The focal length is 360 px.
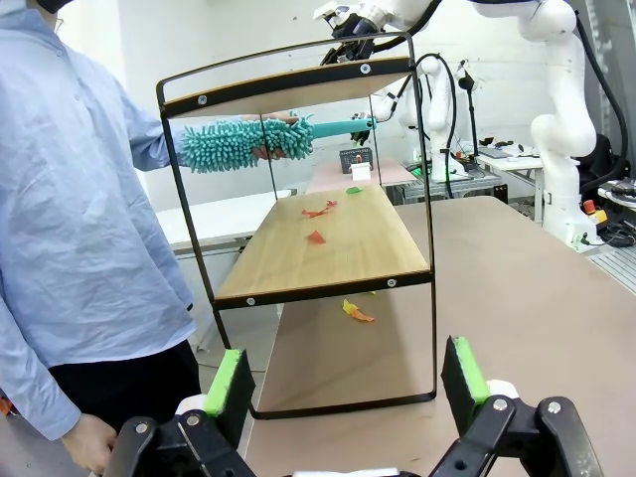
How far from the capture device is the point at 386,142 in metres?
3.039

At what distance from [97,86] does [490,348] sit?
2.314 ft

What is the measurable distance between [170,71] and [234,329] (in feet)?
5.708

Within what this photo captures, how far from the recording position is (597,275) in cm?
51.4

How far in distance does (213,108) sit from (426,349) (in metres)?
0.380

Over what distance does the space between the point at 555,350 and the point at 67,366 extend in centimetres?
65.4

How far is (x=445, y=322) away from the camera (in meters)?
0.496

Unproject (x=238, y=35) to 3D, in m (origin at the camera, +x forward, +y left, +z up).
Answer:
(2.900, 0.835, 2.110)

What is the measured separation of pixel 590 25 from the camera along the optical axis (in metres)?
2.005

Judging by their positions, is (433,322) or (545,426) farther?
(433,322)

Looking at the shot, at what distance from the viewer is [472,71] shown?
304.2 cm

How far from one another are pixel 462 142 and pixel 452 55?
111.1 centimetres

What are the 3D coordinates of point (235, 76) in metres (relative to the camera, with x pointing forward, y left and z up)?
(3.051, 0.864, 1.723)

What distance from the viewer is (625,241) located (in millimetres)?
843

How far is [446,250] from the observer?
721mm

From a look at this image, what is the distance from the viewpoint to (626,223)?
0.897 metres

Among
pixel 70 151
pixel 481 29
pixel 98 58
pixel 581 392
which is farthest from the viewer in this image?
pixel 481 29

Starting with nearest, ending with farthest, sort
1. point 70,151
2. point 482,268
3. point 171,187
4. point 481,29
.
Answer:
point 70,151 < point 482,268 < point 171,187 < point 481,29

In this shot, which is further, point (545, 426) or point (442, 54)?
point (442, 54)

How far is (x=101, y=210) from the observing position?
1.364ft

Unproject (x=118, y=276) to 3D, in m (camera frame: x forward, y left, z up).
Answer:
(0.443, 0.288, -0.028)

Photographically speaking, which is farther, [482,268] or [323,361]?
[482,268]

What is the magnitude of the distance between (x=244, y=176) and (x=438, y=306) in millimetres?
3119
